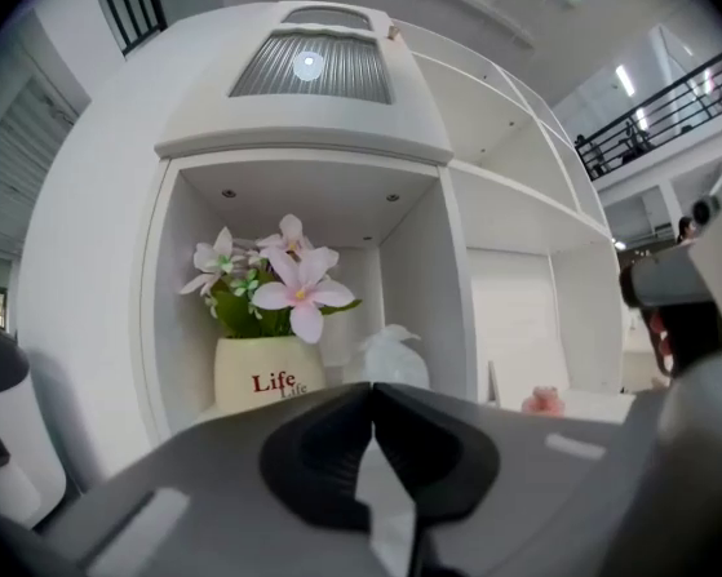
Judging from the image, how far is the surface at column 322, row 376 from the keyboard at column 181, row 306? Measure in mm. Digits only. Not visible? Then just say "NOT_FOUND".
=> NOT_FOUND
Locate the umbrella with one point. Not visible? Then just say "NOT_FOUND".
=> NOT_FOUND
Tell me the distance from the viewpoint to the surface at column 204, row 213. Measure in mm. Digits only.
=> 175
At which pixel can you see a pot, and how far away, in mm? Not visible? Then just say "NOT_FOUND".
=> column 270, row 367, 164 millimeters
